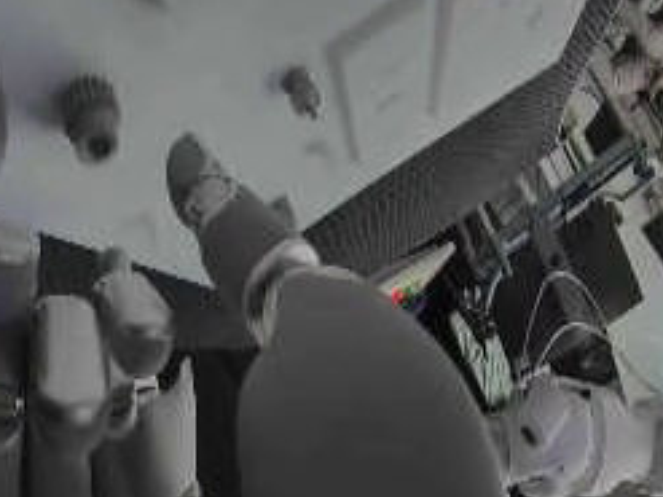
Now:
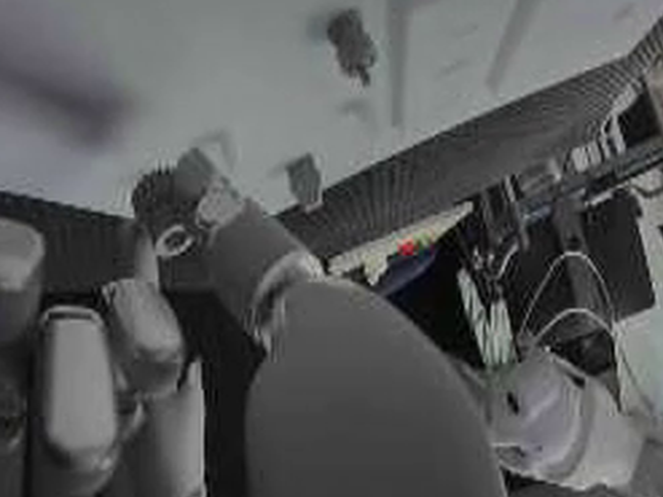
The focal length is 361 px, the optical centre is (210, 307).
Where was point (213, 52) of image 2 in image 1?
[198, 106]
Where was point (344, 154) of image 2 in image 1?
[316, 193]
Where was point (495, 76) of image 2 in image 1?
[433, 103]
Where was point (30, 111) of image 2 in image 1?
[63, 152]
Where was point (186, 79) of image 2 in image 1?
[179, 128]
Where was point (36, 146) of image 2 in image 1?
[64, 184]
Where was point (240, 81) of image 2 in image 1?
[220, 129]
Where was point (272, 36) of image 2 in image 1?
[241, 90]
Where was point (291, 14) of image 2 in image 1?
[253, 73]
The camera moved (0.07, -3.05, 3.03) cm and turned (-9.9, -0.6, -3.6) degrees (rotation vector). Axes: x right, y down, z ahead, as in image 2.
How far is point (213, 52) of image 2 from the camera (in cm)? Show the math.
In image 1: (198, 106)
Lens distortion: too large to triangulate
Depth ≈ 10.9 cm
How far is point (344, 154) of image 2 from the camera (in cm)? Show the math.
In image 1: (316, 193)
Lens distortion: too large to triangulate
Depth ≈ 22.6 cm
